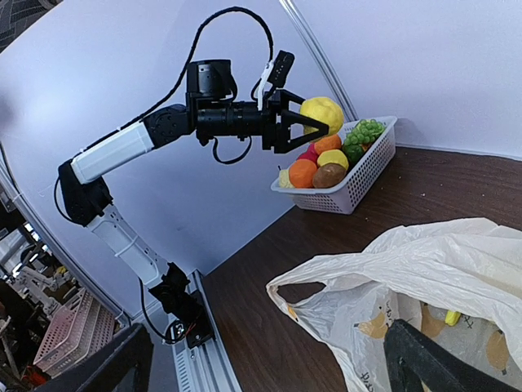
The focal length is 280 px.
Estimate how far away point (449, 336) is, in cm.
27.7
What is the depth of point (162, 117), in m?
0.409
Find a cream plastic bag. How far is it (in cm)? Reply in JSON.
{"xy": [461, 265], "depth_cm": 22.9}
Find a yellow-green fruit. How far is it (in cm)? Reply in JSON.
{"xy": [334, 155], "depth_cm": 63.4}
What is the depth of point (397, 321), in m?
0.088
